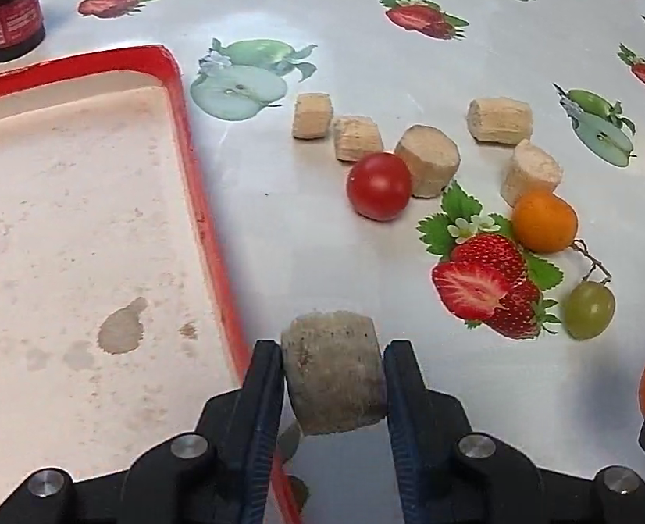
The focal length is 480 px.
Input: Estimate how far point (183, 470) lies from point (146, 70) in the physical scene.
(A) 26.0 cm
(B) 48.9 cm
Output: (A) 26.0 cm
Input: i need the depth for point (582, 81)
(A) 35.6 cm
(B) 53.3 cm
Output: (A) 35.6 cm
Input: Point (146, 70) is it farther from camera than point (117, 319)?
(A) Yes
(B) No
Output: (A) Yes
Input: How far does the camera sit from point (628, 433)?
(A) 29.8 cm
(B) 18.8 cm
Output: (B) 18.8 cm
Input: Find the depth of point (382, 231).
(A) 16.9 cm
(B) 23.8 cm
Output: (B) 23.8 cm
Input: Pick the nearer of point (183, 470) and point (507, 214).
(A) point (507, 214)
(B) point (183, 470)
Output: (B) point (183, 470)
